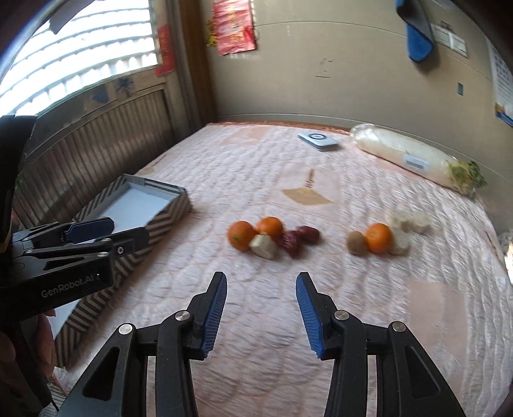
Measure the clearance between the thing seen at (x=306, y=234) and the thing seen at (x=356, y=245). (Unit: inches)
approximately 1.2 inches

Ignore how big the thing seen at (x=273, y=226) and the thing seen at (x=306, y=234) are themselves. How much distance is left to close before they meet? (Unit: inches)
approximately 0.7 inches

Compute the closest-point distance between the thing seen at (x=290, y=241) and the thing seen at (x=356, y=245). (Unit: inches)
approximately 2.1 inches

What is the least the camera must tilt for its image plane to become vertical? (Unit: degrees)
approximately 40 deg

